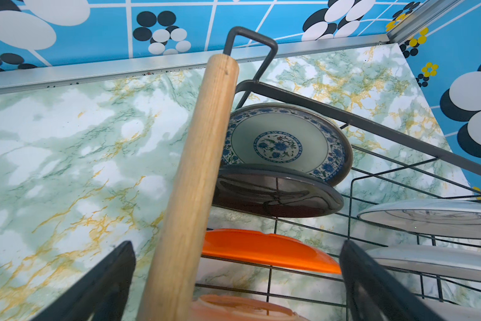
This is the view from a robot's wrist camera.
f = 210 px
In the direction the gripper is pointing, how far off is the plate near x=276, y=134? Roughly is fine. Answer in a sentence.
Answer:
Along where the gripper points, the separation between its tips and the plate near x=276, y=134 is 0.13 m.
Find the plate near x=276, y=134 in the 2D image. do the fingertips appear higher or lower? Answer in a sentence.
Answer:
The fingertips are lower in the 2D image.
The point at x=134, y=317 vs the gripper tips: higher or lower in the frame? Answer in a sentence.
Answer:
In the frame, the point at x=134, y=317 appears lower than the gripper tips.
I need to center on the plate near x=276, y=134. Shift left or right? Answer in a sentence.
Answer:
With respect to the fingers, the plate near x=276, y=134 is located on the right.
